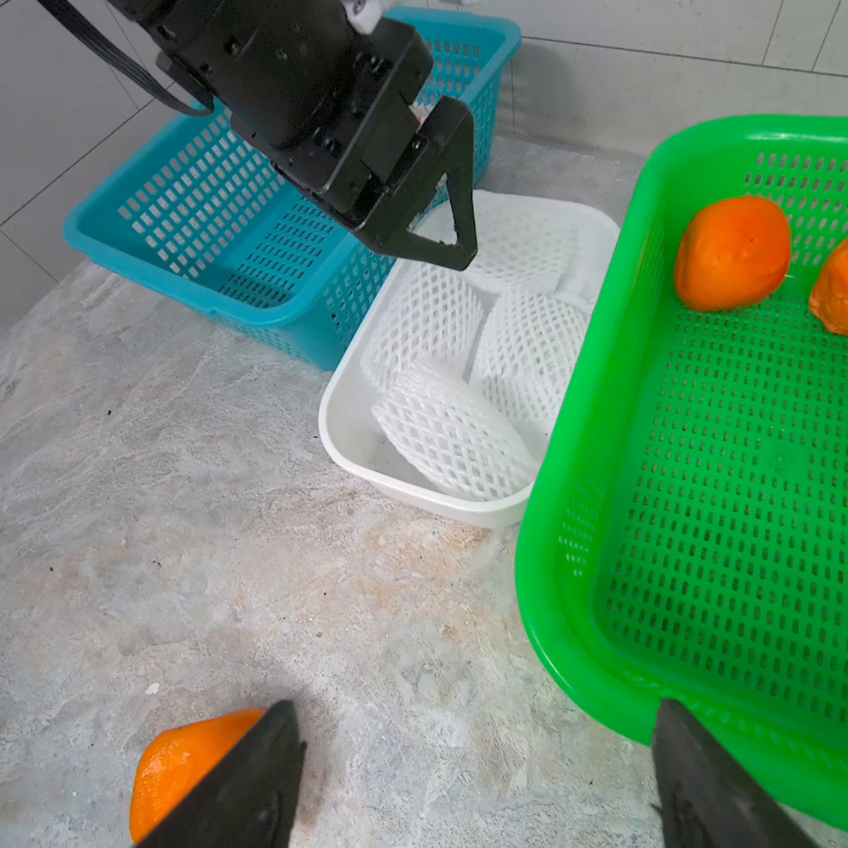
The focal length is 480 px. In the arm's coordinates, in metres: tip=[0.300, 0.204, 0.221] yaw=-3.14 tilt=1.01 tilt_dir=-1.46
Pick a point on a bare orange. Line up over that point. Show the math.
Bare orange: at (733, 260)
Going straight down, the gripper lands at: (529, 745)
Offset right in the image ≈ 0.155 m
Offset up in the image ≈ 0.266 m
Image right, in the arm's axes = (cos(yaw), sin(yaw)) = (cos(-3.14), sin(-3.14)) = (-1.000, -0.002)
Image up, in the arm's axes = (-sin(yaw), cos(yaw)) = (0.002, -1.000)
Move = offset right * image right + offset up * image up = 0.155 * (-1.000, -0.002) + 0.266 * (0.002, -1.000) = (-0.154, -0.266) m
New position = tip + move = (0.300, 0.204) + (-0.154, -0.266) = (0.146, -0.062) m
Length of the move = sqrt((-0.154)^2 + (-0.266)^2) = 0.307 m
Already lined up (within 0.02 m)? 0.307 >= 0.02, so no
